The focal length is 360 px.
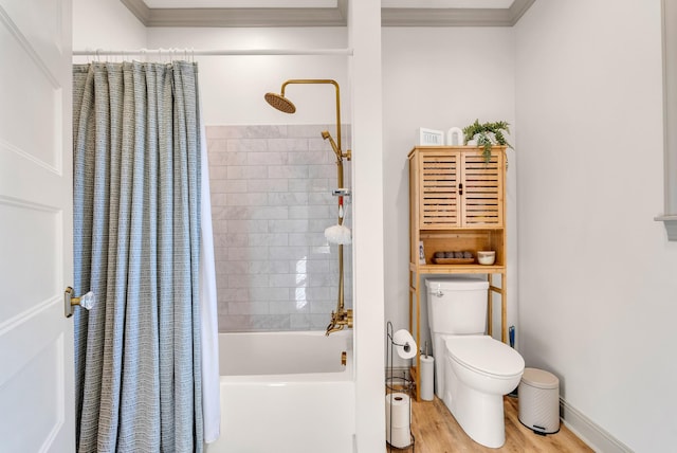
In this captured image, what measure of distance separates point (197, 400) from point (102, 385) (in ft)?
1.26

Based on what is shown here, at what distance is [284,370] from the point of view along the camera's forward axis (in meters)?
2.49

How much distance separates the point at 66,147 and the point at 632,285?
224cm

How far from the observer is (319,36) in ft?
8.65

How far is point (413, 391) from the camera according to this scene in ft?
8.12

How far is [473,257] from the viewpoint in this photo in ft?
8.14

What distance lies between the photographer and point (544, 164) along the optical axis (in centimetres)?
231

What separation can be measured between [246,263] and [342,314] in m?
0.91

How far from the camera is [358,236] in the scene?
1.65 m

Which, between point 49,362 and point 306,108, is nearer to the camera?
point 49,362

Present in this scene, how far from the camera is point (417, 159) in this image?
2.35 metres

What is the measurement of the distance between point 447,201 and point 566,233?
2.30ft

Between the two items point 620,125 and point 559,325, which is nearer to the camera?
point 620,125

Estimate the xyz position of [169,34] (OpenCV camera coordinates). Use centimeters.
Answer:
(-124, -141, 261)

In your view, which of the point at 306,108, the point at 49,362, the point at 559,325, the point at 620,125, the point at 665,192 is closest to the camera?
the point at 49,362

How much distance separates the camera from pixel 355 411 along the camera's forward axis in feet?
5.37

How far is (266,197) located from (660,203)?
2206mm

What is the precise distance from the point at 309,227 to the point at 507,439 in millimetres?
1758

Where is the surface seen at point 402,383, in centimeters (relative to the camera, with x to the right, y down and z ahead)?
(47, 115, 260)

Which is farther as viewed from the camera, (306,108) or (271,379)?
(306,108)

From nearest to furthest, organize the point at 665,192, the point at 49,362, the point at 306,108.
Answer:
the point at 49,362 → the point at 665,192 → the point at 306,108

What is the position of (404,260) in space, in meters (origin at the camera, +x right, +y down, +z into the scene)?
(0.49, 0.26, 2.65)

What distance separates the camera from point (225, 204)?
2621mm
